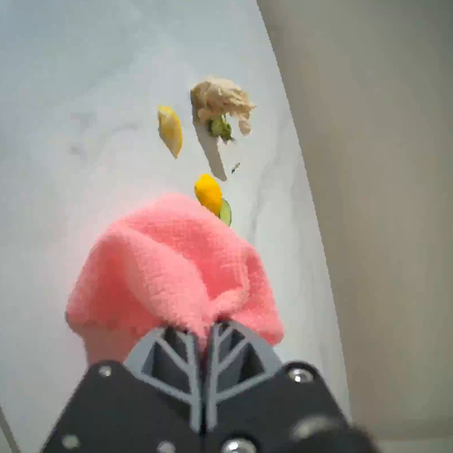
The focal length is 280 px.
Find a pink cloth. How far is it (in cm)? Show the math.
Location: (175, 262)
Opposite edges: (74, 284), (263, 265)
Apparent size = sqrt((263 - 74)**2 + (284 - 265)**2) = 190 px
Real size ~ 8.7 cm
Depth = focal length * real size / apparent size = 280 * 8.7 / 190 = 12.8 cm
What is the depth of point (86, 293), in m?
0.12
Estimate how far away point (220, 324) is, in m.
0.10
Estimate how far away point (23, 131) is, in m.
0.11
